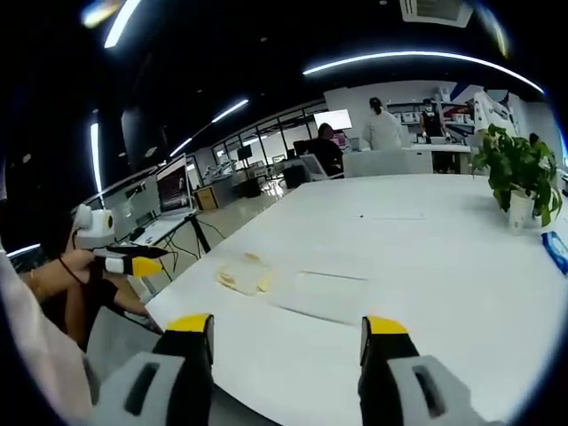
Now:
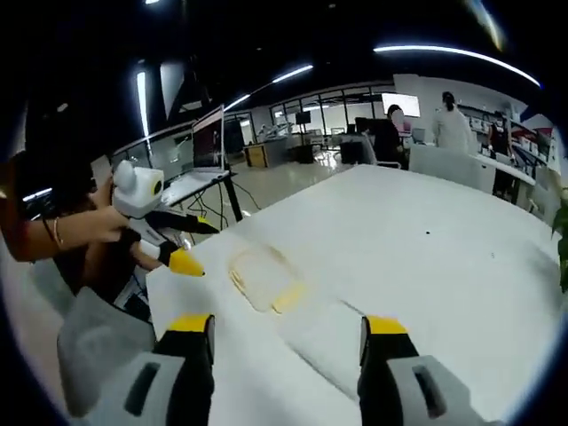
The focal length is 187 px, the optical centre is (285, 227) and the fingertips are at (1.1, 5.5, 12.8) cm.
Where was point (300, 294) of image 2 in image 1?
[277, 276]
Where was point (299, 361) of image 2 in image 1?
[293, 314]
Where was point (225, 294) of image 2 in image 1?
[218, 293]
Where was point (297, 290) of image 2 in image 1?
[274, 274]
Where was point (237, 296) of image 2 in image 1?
[228, 292]
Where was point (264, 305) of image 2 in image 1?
[253, 290]
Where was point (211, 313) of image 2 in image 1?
[210, 313]
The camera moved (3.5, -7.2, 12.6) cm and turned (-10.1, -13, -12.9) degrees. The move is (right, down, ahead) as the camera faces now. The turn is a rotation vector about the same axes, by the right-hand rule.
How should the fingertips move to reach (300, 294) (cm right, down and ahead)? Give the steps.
Same point in image 1: (277, 276)
Lens distortion: small
With the camera's turn undone = (277, 276) rotated by (10.1, 13, 12.9) degrees = (312, 244)
Shift in y = 244 - 294 = -50 px
Pixels from centre = 244 - 227 = 17 px
Depth = (focal length * move down - pixels from centre * move ahead) / shift = (187 * (-7.2) - 17 * 12.6) / (-50) = (-1346.4 - 214.2) / (-50) = -1560.6 / (-50) = 31.2 cm
Right of the camera ≈ 2.6 cm
Down from the camera ≈ 11.8 cm
Offset = (right, down, depth) - fingertips = (2.6, 11.8, 31.2) - (1.1, 5.5, 12.8) = (1.5, 6.3, 18.4) cm
Between the fingers? no
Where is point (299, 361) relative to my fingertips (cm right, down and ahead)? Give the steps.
Same point in image 1: (293, 314)
Lens distortion: too large to triangulate
Estimated depth ≈ 19.9 cm
Right of the camera ≈ 1.9 cm
Down from the camera ≈ 17.6 cm
Offset = (right, down, depth) - fingertips = (1.9, 17.6, 19.9) - (1.1, 5.5, 12.8) = (0.8, 12.1, 7.1) cm
Between the fingers? no
